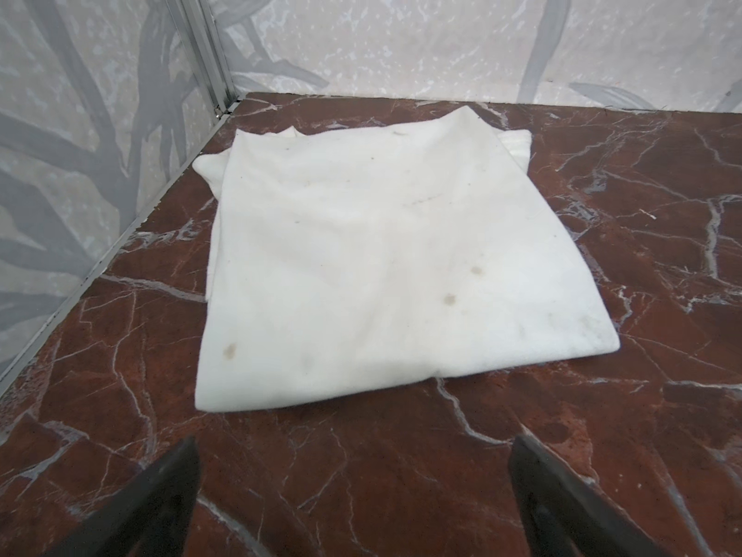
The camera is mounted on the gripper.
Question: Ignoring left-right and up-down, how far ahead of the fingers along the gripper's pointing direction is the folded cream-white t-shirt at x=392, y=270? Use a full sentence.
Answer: The remaining forward travel before the fingers are even with the folded cream-white t-shirt at x=392, y=270 is 10.9 cm.

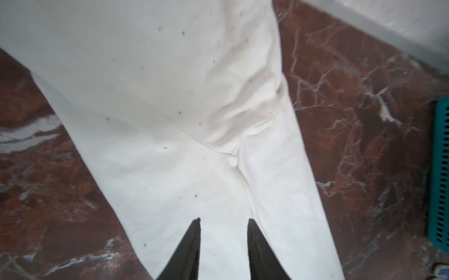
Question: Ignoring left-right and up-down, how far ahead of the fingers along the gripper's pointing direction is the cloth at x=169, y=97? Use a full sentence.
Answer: The remaining forward travel before the fingers are even with the cloth at x=169, y=97 is 9.5 cm.

